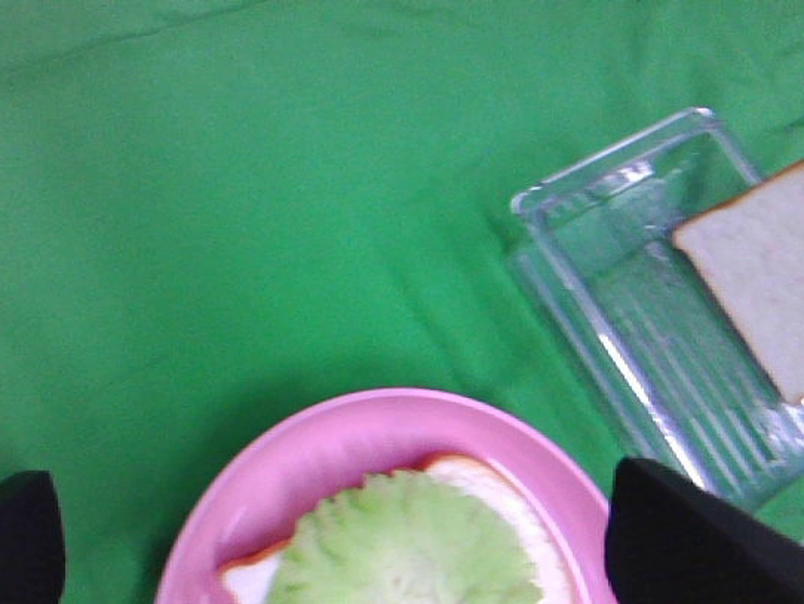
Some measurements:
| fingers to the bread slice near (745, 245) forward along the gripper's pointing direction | 260 mm. |
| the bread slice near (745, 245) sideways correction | 213 mm to the right. |
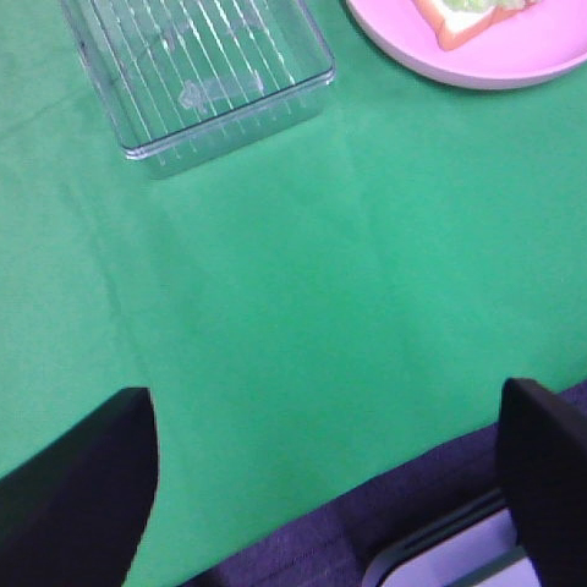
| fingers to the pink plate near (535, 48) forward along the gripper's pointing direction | 334 mm. |
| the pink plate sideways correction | 147 mm to the right. |
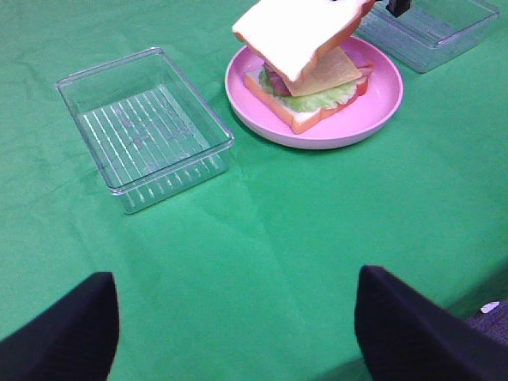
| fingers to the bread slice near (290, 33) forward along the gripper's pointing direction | 370 mm. |
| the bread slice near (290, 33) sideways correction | 64 mm to the right. |
